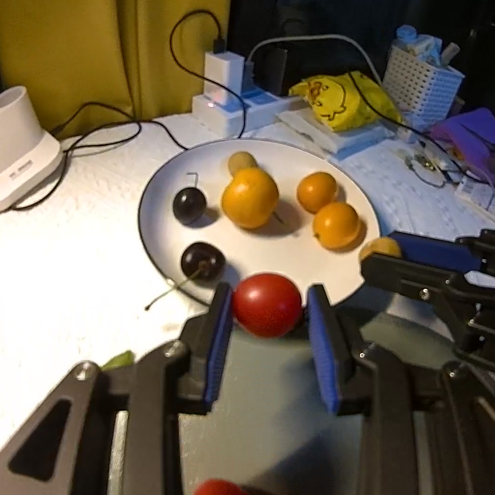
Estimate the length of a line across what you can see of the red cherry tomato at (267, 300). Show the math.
Physical size ≈ 2.5 cm
Endpoints: (267, 272), (267, 338)
Size in the image = 338 - 272 = 66 px
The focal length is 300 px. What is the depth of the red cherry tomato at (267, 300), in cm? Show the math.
Depth = focal length · physical size / size in the image = 300 · 2.5 / 66 = 11.4 cm
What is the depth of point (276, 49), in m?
0.320
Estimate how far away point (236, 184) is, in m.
0.202
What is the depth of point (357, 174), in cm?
31.2
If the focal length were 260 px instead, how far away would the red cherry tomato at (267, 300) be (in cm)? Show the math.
Depth = focal length · physical size / size in the image = 260 · 2.5 / 66 = 9.8 cm
